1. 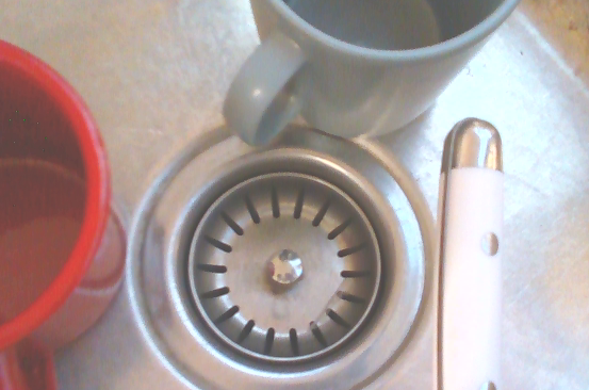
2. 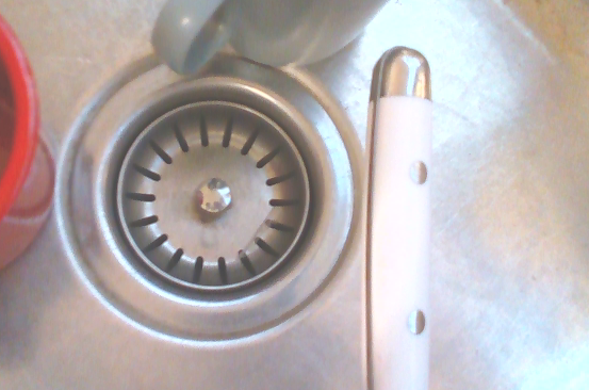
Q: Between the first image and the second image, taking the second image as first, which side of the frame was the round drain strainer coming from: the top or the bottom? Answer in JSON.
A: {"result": "the top"}
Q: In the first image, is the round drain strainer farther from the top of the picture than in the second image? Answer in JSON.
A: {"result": "yes"}
